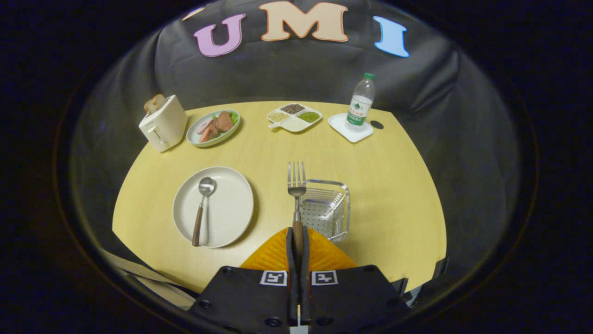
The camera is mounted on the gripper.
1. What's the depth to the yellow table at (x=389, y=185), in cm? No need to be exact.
34
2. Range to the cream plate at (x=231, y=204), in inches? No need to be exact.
12
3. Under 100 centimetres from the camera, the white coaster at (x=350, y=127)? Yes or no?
Yes.
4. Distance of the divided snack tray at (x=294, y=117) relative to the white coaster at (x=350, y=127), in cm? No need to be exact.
19
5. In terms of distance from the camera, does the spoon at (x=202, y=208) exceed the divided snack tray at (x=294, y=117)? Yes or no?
No.
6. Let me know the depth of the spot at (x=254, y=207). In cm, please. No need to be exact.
31
